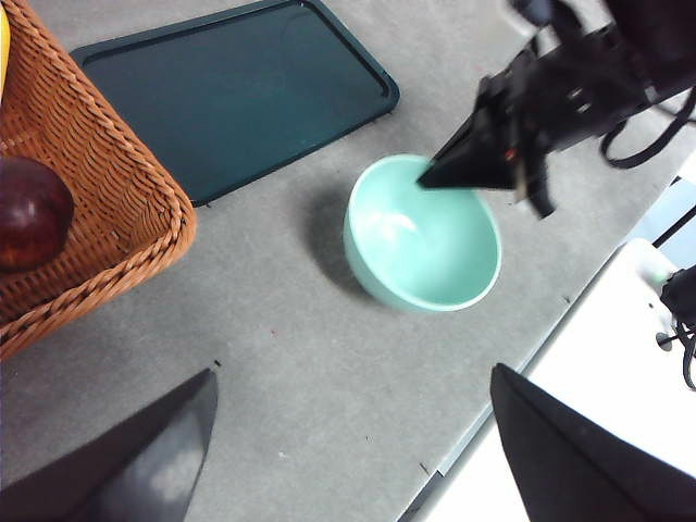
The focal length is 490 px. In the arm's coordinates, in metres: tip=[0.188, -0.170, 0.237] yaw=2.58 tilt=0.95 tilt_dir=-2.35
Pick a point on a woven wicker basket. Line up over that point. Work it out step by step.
Woven wicker basket: at (134, 225)
Going straight down, the gripper lands at: (253, 496)
Gap right in the image ≈ -0.099 m
Gap up in the image ≈ 0.152 m
Image right, in the arm's axes = (cos(yaw), sin(yaw)) = (cos(2.58), sin(2.58)) = (-0.846, 0.533)
Image up, in the arm's axes = (-sin(yaw), cos(yaw)) = (-0.533, -0.846)
Move = gap right × image right + gap up × image up = -0.099 × (-0.846, 0.533) + 0.152 × (-0.533, -0.846) = (0.003, -0.181) m
New position = tip + move = (0.188, -0.170) + (0.003, -0.181) = (0.191, -0.351) m
Distance to move = √(0.003² + (-0.181)²) = 0.181 m
Lined up to begin with (within 0.02 m)? 0.181 ≥ 0.02, so no
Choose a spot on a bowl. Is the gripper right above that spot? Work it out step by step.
Bowl: at (421, 245)
Going straight down, the gripper lands at: (253, 496)
Gap right in the image ≈ 0.117 m
Gap up in the image ≈ 0.194 m
Image right, in the arm's axes = (cos(yaw), sin(yaw)) = (cos(2.58), sin(2.58)) = (-0.846, 0.533)
Image up, in the arm's axes = (-sin(yaw), cos(yaw)) = (-0.533, -0.846)
Move = gap right × image right + gap up × image up = 0.117 × (-0.846, 0.533) + 0.194 × (-0.533, -0.846) = (-0.202, -0.102) m
New position = tip + move = (0.188, -0.170) + (-0.202, -0.102) = (-0.014, -0.272) m
Distance to move = √((-0.202)² + (-0.102)²) = 0.226 m
Lined up (within 0.02 m)? 0.226 ≥ 0.02, so no
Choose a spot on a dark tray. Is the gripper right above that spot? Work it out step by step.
Dark tray: at (233, 92)
Going straight down, the gripper lands at: (253, 496)
Gap right in the image ≈ -0.055 m
Gap up in the image ≈ 0.315 m
Image right, in the arm's axes = (cos(yaw), sin(yaw)) = (cos(2.58), sin(2.58)) = (-0.846, 0.533)
Image up, in the arm's axes = (-sin(yaw), cos(yaw)) = (-0.533, -0.846)
Move = gap right × image right + gap up × image up = -0.055 × (-0.846, 0.533) + 0.315 × (-0.533, -0.846) = (-0.121, -0.296) m
New position = tip + move = (0.188, -0.170) + (-0.121, -0.296) = (0.067, -0.466) m
Distance to move = √((-0.121)² + (-0.296)²) = 0.320 m
Lined up (within 0.02 m)? 0.320 ≥ 0.02, so no
